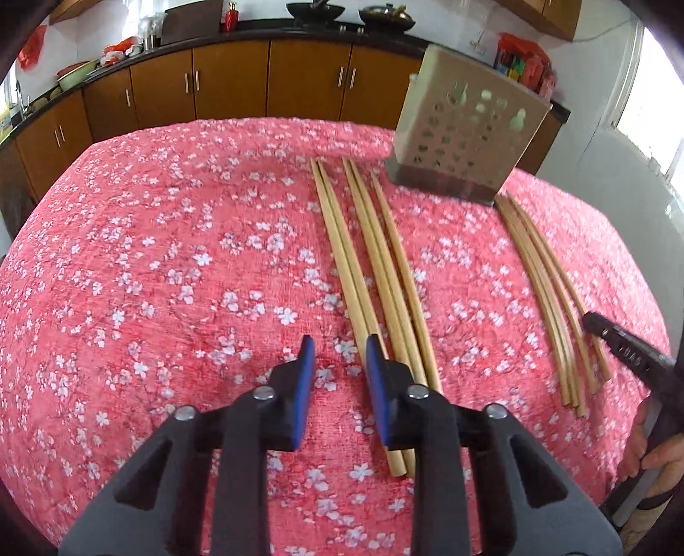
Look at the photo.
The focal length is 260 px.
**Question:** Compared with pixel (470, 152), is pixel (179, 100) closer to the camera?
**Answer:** Nope.

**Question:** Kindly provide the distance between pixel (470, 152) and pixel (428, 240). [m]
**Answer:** 0.105 m.

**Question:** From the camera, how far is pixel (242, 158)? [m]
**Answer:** 0.235 m.

